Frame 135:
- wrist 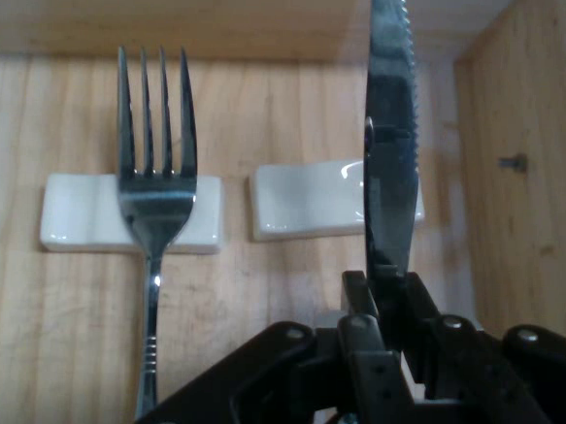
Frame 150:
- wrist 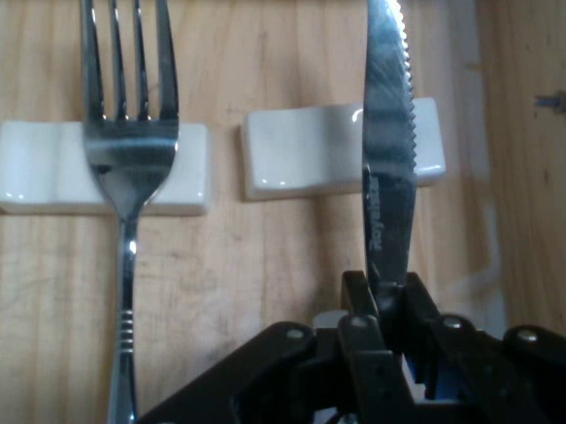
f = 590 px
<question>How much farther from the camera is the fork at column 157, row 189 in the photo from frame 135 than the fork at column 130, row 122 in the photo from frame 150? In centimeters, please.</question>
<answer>3.8 cm</answer>
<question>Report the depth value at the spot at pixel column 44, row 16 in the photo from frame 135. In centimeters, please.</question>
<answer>~25.3 cm</answer>
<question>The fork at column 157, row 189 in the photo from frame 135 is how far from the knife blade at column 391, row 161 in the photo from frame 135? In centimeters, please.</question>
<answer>~11.2 cm</answer>
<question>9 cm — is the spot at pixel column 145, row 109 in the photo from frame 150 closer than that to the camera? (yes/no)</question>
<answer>no</answer>
